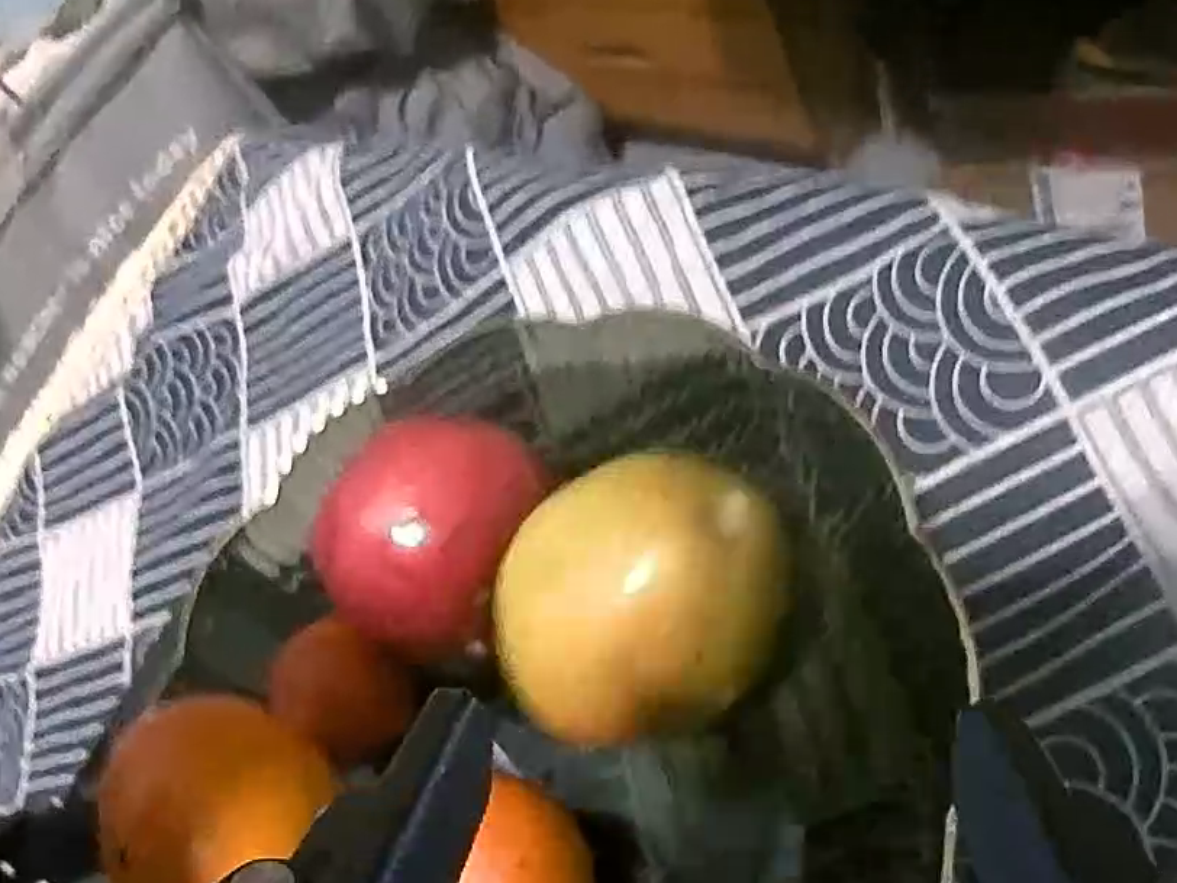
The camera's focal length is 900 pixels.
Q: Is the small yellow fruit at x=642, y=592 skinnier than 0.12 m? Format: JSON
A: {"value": true}
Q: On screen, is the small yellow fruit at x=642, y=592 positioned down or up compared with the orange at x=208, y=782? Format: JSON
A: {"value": "up"}
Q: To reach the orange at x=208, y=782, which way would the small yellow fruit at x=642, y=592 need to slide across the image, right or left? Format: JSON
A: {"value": "left"}
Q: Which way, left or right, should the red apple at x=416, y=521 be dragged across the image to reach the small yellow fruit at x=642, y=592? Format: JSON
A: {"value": "right"}
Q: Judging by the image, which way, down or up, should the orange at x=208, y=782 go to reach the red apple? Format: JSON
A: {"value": "up"}
